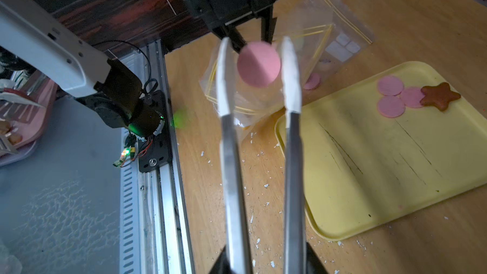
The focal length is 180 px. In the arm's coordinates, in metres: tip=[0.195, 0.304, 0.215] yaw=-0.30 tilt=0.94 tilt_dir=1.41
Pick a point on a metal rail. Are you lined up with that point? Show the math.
Metal rail: pixel (156, 213)
Going straight down, the gripper lands at: (263, 252)
Error right in the picture ~ -0.243 m
Error up in the picture ~ 0.051 m
Picture right, in the arm's axes = (cos(yaw), sin(yaw)) = (cos(-0.30), sin(-0.30)) = (0.955, -0.296)
Picture up, in the arm's axes = (-sin(yaw), cos(yaw)) = (0.296, 0.955)
Move = error right * picture right + error up * picture up = -0.243 * (0.955, -0.296) + 0.051 * (0.296, 0.955) = (-0.217, 0.121) m
New position = tip + move = (0.195, 0.304) + (-0.217, 0.121) = (-0.022, 0.425) m
Distance to move = sqrt((-0.217)**2 + 0.121**2) = 0.248 m
Lined up (within 0.02 m)? 0.248 >= 0.02, so no
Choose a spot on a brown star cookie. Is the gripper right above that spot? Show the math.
Brown star cookie: pixel (439, 96)
Going straight down, the gripper lands at: (263, 252)
Error right in the picture ~ 0.265 m
Error up in the picture ~ 0.215 m
Picture right, in the arm's axes = (cos(yaw), sin(yaw)) = (cos(-0.30), sin(-0.30)) = (0.955, -0.296)
Picture up, in the arm's axes = (-sin(yaw), cos(yaw)) = (0.296, 0.955)
Move = error right * picture right + error up * picture up = 0.265 * (0.955, -0.296) + 0.215 * (0.296, 0.955) = (0.317, 0.127) m
New position = tip + move = (0.195, 0.304) + (0.317, 0.127) = (0.512, 0.431) m
Distance to move = sqrt(0.317**2 + 0.127**2) = 0.341 m
Lined up (within 0.02 m)? 0.341 >= 0.02, so no
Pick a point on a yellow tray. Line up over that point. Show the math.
Yellow tray: pixel (393, 185)
Going straight down, the gripper lands at: (263, 252)
Error right in the picture ~ 0.163 m
Error up in the picture ~ 0.081 m
Picture right, in the arm's axes = (cos(yaw), sin(yaw)) = (cos(-0.30), sin(-0.30)) = (0.955, -0.296)
Picture up, in the arm's axes = (-sin(yaw), cos(yaw)) = (0.296, 0.955)
Move = error right * picture right + error up * picture up = 0.163 * (0.955, -0.296) + 0.081 * (0.296, 0.955) = (0.180, 0.029) m
New position = tip + move = (0.195, 0.304) + (0.180, 0.029) = (0.375, 0.333) m
Distance to move = sqrt(0.180**2 + 0.029**2) = 0.182 m
Lined up before moving (within 0.02 m)? 0.182 >= 0.02, so no
